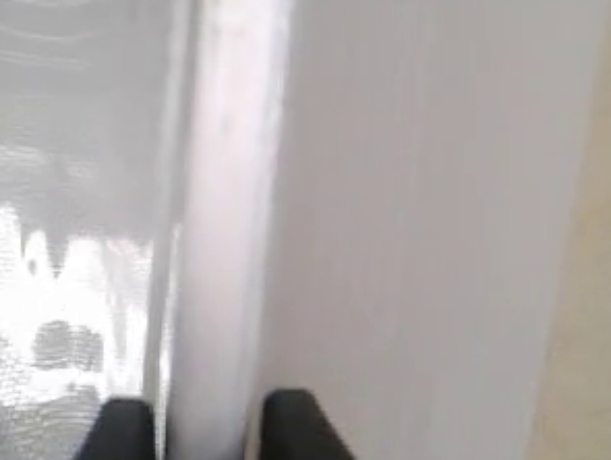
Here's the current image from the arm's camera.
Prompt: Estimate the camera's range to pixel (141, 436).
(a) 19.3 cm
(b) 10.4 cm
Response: b

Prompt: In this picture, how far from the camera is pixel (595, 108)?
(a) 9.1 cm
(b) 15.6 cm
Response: b

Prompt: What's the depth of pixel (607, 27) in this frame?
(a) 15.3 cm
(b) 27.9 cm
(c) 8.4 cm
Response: a

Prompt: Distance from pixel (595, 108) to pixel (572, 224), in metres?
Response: 0.018 m.

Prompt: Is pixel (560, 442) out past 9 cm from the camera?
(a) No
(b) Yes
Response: b

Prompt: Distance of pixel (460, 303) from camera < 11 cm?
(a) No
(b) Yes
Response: a

